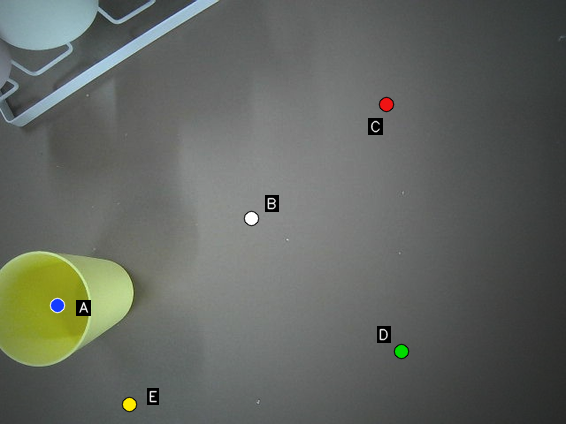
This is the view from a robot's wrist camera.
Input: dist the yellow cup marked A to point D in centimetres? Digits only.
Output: 27.9
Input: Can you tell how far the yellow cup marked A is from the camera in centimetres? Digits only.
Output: 33.3
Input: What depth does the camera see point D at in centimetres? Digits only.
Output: 32.6
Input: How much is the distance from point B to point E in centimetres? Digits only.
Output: 18.8
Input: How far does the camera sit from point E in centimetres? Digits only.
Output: 34.7
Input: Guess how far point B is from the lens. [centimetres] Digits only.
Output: 34.4
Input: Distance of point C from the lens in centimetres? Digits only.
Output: 33.8
